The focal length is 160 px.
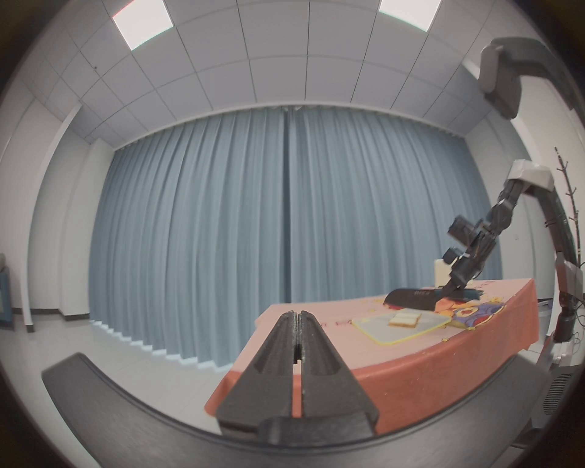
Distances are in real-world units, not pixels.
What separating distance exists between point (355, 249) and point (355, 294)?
378 millimetres

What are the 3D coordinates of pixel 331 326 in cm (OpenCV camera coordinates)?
(11.9, 28.8, 43.0)

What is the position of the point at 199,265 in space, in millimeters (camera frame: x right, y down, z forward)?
(-825, 299, 1272)

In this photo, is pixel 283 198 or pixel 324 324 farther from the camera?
pixel 283 198

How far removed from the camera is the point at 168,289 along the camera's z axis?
3.961 feet

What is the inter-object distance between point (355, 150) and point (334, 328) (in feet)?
5.605

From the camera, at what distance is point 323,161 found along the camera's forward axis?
1.489 metres

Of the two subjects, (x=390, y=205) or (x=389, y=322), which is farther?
(x=390, y=205)

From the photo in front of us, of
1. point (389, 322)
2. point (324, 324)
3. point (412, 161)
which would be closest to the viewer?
point (389, 322)

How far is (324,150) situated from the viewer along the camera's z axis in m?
1.523

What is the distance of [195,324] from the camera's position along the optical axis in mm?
1139

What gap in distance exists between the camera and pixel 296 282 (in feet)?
3.982

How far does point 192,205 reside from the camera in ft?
4.566

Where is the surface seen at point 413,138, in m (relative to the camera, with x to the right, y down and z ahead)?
(1.607, -1.235, 1.577)

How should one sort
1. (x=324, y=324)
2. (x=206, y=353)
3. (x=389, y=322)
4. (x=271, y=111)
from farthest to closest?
(x=271, y=111) > (x=206, y=353) > (x=324, y=324) > (x=389, y=322)

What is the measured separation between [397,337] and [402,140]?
2.207 m

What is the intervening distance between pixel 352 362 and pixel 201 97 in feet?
8.327

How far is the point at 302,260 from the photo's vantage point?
4.202 ft

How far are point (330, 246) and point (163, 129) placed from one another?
108.96 inches

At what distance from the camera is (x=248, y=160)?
1496 mm

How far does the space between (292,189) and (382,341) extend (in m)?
1.278

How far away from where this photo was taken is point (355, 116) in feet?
5.442

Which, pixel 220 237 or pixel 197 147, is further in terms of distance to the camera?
pixel 197 147
